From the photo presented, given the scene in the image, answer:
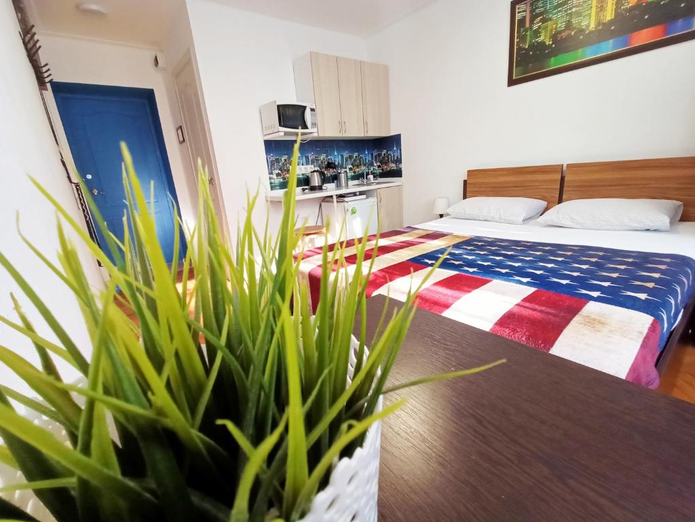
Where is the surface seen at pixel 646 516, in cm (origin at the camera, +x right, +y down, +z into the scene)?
(33, 28, 33)

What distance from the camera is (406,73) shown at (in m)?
3.72

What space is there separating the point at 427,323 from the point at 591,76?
2952 millimetres

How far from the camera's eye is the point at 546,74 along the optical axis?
8.74ft

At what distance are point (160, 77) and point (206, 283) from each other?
15.6 ft

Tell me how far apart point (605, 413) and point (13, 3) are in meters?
3.31

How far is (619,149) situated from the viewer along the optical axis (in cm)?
241

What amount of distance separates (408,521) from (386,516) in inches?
1.0

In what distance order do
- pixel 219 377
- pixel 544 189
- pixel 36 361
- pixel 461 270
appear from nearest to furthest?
pixel 219 377
pixel 36 361
pixel 461 270
pixel 544 189

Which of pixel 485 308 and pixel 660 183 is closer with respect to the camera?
pixel 485 308

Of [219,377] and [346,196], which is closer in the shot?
[219,377]

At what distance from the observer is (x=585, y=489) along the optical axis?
36cm

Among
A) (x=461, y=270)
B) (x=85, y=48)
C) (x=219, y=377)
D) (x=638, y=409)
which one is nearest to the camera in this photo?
(x=219, y=377)

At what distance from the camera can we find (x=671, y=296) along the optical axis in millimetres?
1134

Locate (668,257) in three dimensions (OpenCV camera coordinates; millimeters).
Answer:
(1580, -15, 1480)

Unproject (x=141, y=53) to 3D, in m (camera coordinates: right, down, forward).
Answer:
(-2.46, -2.48, 3.60)

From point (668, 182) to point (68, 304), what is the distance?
135 inches

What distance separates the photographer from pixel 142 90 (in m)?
3.68

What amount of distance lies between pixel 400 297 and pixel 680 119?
2.59m

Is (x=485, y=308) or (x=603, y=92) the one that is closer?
(x=485, y=308)

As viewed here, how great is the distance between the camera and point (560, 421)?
1.49 feet

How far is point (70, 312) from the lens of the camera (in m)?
0.89

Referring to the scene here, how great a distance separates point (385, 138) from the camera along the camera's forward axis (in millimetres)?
4305
